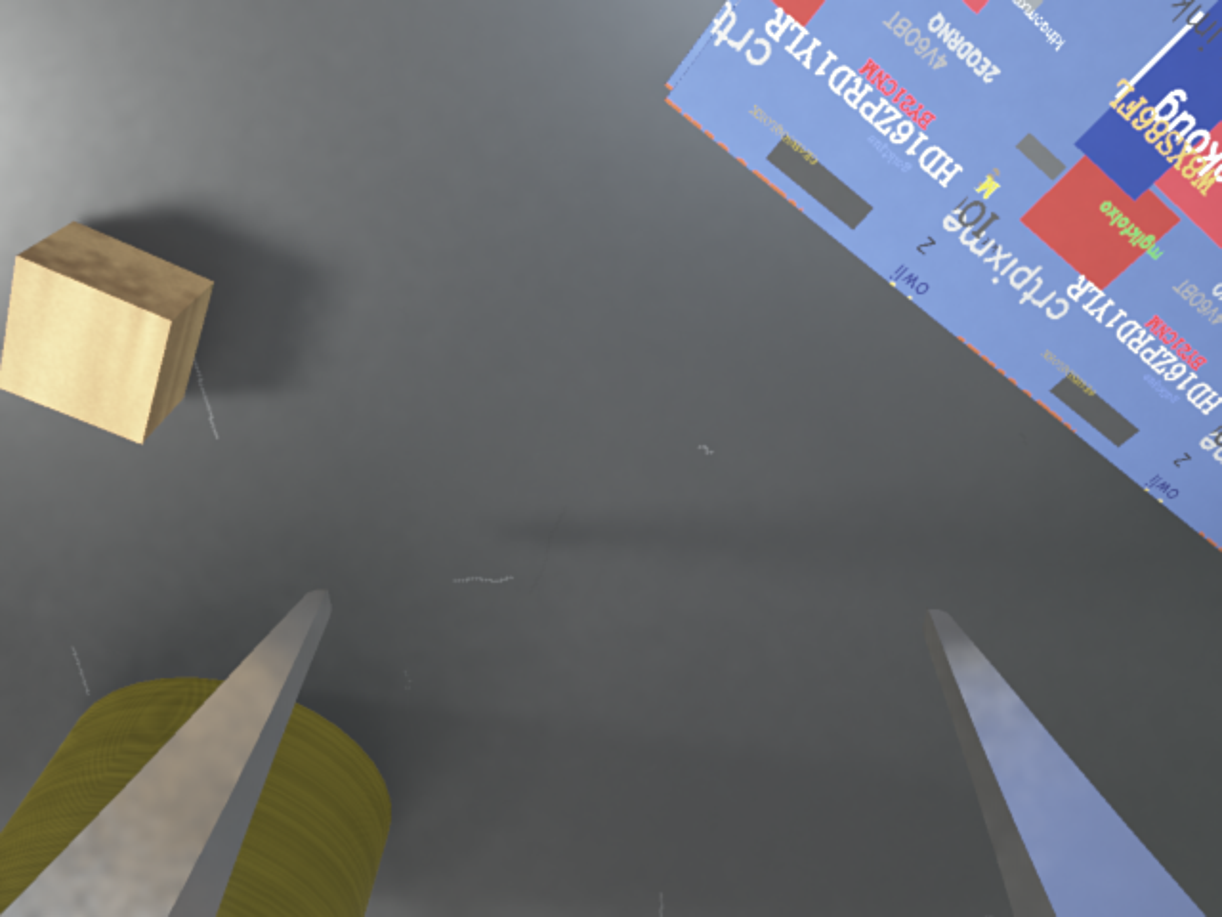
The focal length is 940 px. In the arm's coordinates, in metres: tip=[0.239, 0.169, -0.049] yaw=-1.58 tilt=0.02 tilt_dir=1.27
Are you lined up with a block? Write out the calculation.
Block: at (102, 331)
Going straight down, the gripper lands at: (629, 538)
Offset right in the image ≈ -0.082 m
Offset up in the image ≈ 0.048 m
Image right, in the arm's axes = (cos(yaw), sin(yaw)) = (cos(-1.58), sin(-1.58)) = (-0.009, -1.000)
Image up, in the arm's axes = (-sin(yaw), cos(yaw)) = (1.000, -0.009)
Move = offset right × image right + offset up × image up = -0.082 × (-0.009, -1.000) + 0.048 × (1.000, -0.009) = (0.049, 0.082) m
Target = tip + move = (0.239, 0.169) + (0.049, 0.082) = (0.288, 0.251) m
Length of the move = √(0.049² + 0.082²) = 0.096 m
Lined up (within 0.02 m)? 0.096 ≥ 0.02, so no
